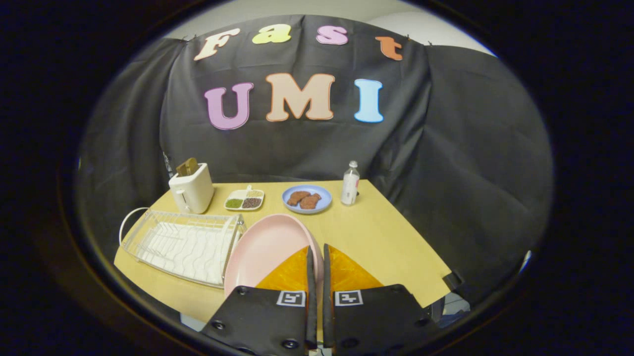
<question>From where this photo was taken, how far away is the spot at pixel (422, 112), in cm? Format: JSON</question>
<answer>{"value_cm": 78.0}</answer>
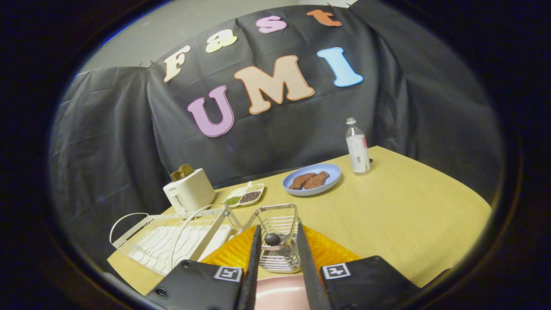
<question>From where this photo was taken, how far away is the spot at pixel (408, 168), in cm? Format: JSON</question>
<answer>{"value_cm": 35.6}</answer>
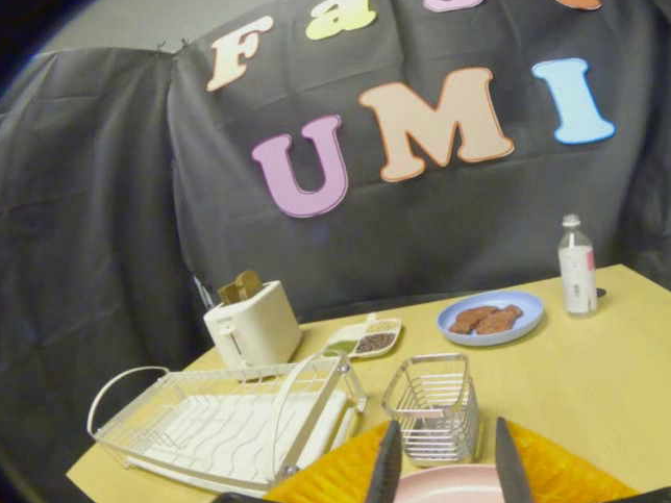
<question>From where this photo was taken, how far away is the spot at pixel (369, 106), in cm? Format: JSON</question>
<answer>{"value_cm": 90.8}</answer>
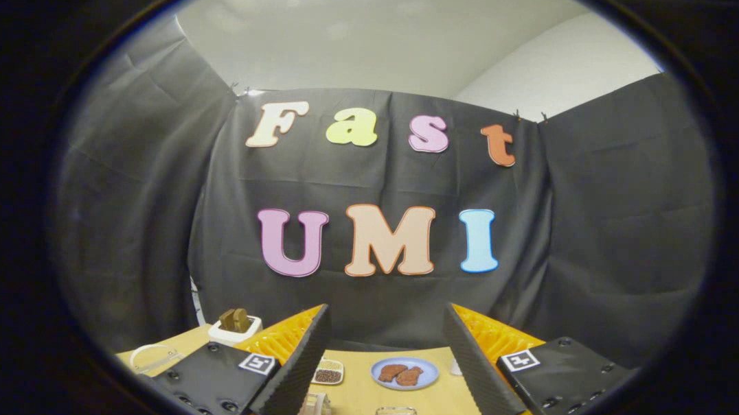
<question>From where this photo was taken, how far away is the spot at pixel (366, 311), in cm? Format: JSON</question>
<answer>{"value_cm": 81.0}</answer>
